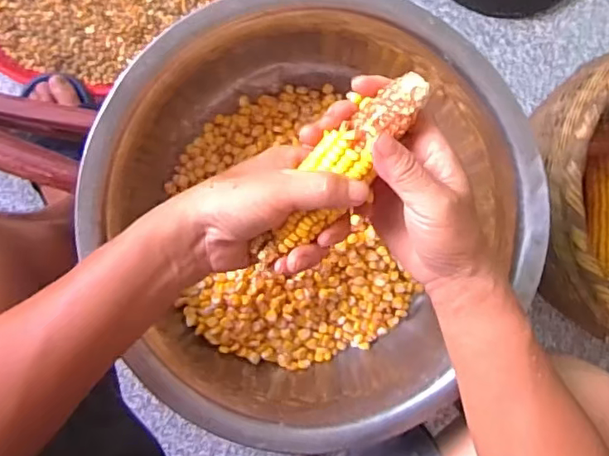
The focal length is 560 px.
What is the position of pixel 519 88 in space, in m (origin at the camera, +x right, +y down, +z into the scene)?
(0.365, -0.238, 0.932)

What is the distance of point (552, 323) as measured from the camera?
942 mm

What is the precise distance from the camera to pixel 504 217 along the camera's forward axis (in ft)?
1.576

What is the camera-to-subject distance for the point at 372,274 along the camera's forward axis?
51.8 cm

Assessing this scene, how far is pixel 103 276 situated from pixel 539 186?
327 millimetres

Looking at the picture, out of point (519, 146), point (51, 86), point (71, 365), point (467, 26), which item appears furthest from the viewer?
point (467, 26)

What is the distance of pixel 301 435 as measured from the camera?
1.397 ft

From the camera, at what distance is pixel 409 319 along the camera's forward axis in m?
0.519

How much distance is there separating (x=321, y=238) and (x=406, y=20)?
0.583 feet

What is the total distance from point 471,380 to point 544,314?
0.612 metres

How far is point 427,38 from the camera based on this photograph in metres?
0.416

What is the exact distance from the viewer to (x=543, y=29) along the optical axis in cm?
93.6

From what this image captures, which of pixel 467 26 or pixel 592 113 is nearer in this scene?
pixel 592 113

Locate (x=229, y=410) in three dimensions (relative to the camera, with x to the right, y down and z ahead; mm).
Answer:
(-54, 134, 420)

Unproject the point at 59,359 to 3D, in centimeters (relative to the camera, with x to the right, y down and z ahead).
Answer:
(-14.5, 7.8, 33.9)

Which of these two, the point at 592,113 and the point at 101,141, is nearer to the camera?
the point at 101,141

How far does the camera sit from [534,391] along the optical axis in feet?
1.237

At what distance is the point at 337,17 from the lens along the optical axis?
1.354 feet

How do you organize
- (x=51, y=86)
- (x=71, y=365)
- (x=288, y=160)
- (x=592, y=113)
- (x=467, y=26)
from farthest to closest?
(x=467, y=26), (x=51, y=86), (x=592, y=113), (x=288, y=160), (x=71, y=365)

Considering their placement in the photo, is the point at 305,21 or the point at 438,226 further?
the point at 305,21

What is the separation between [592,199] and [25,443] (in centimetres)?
77.2

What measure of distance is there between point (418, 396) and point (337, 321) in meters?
0.104

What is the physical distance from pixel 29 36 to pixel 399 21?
2.129 ft
